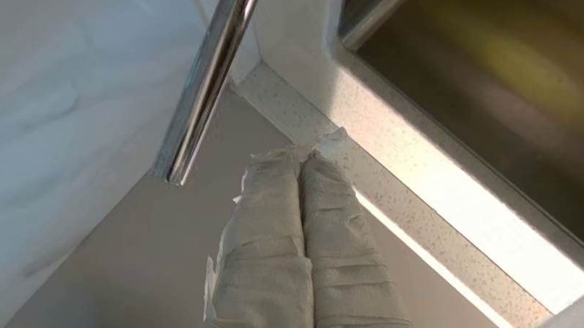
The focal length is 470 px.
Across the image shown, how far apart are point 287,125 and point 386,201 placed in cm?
13.5

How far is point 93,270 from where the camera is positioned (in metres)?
0.521

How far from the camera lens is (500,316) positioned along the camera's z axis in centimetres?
49.9

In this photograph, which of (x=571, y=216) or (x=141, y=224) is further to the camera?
(x=141, y=224)

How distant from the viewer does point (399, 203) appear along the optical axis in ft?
1.668

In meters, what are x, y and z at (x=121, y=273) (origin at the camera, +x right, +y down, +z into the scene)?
(-0.198, 0.127, 0.519)

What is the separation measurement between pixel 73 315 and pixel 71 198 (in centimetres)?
17.8

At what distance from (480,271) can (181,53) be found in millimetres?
368

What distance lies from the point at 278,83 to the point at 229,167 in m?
0.110

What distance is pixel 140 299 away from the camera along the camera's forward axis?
1.690 feet

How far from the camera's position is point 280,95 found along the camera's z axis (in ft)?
1.726

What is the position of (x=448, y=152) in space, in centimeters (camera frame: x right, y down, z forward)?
(12.3, -0.9, 38.6)

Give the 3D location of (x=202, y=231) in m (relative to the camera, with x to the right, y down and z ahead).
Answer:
(-0.103, 0.077, 0.523)

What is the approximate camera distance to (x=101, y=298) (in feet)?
1.699

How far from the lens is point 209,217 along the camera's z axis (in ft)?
1.723

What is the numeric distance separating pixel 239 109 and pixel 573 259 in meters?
0.347

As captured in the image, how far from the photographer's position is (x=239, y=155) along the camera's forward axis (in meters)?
0.535

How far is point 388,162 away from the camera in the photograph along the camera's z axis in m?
0.490

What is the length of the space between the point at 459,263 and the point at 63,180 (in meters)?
0.399
